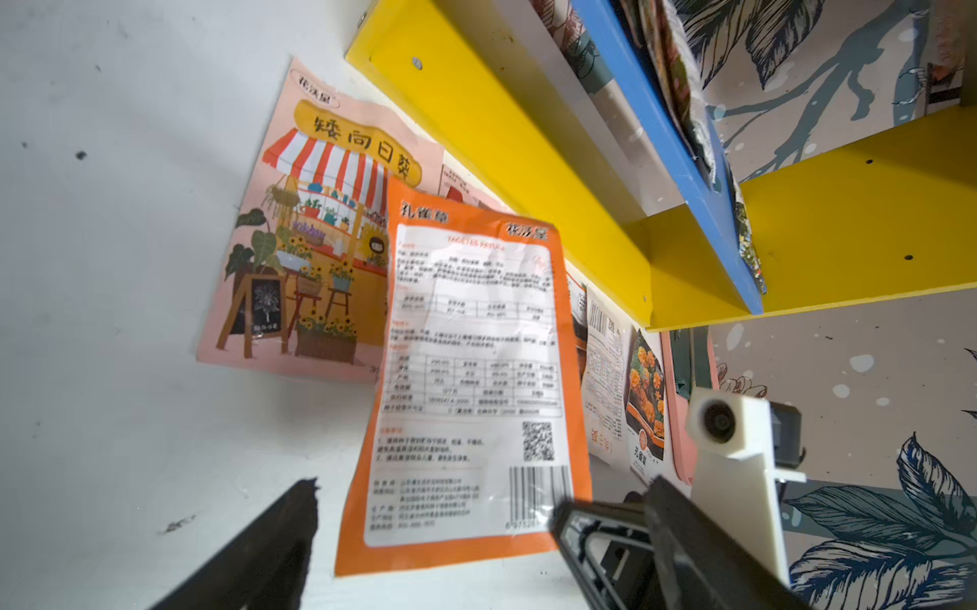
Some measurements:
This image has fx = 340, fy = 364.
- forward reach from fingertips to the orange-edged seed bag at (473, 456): 0.041 metres
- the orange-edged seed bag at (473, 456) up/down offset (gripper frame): down: 0.036 metres
